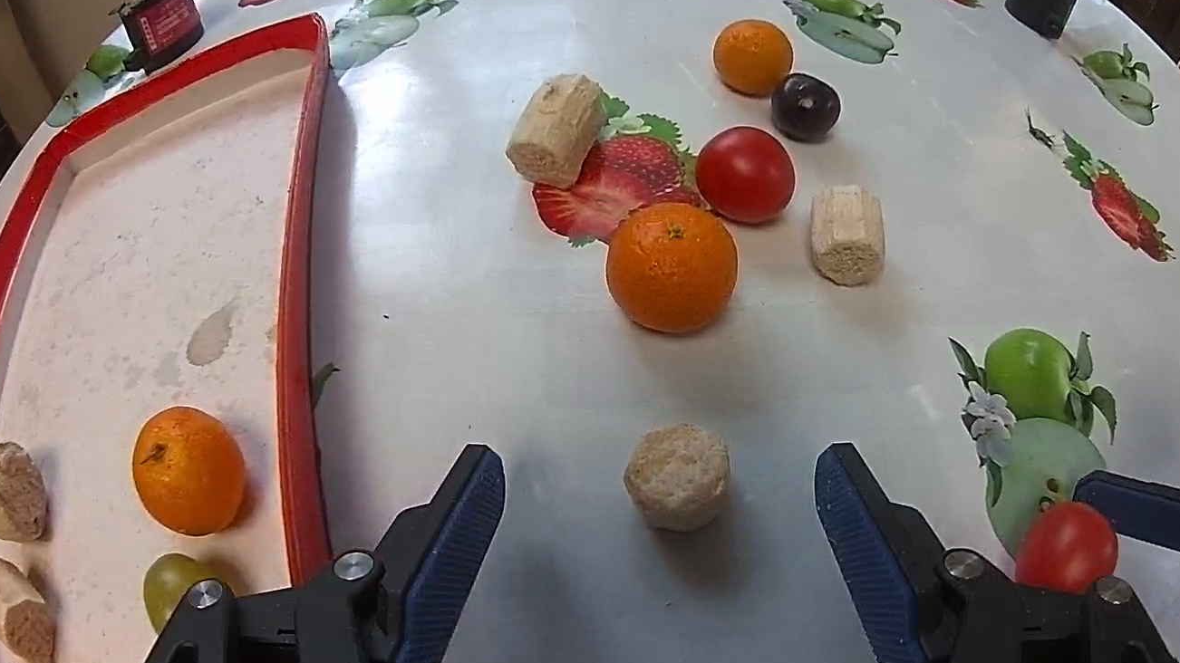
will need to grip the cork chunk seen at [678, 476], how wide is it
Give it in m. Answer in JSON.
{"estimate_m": 0.024}
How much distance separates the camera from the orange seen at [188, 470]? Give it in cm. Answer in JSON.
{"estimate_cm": 9.6}
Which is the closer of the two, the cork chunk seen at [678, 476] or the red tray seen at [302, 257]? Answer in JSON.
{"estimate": "cork chunk"}
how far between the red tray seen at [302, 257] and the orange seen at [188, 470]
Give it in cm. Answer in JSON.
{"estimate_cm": 7.5}
